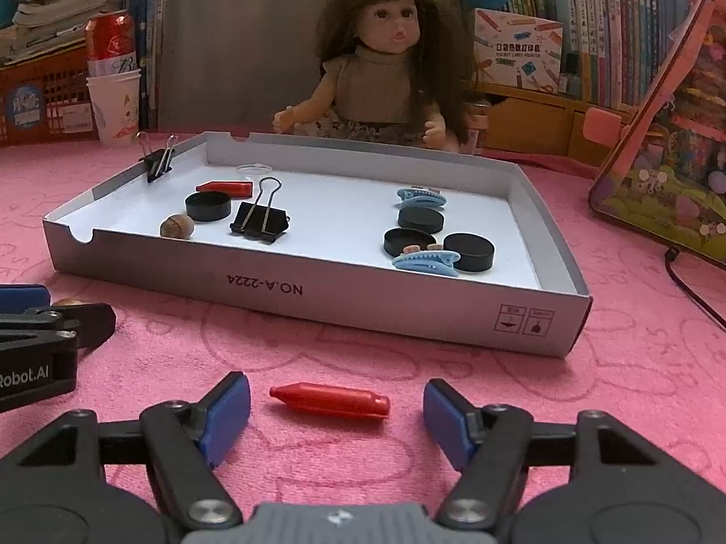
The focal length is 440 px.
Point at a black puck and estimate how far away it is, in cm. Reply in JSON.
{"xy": [475, 251], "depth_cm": 26.3}
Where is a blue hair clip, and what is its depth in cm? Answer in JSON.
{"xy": [435, 261], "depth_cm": 24.7}
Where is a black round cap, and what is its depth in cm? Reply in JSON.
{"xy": [206, 205], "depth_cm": 29.8}
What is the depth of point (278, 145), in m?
0.401
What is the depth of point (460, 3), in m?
0.464
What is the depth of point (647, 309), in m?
0.235
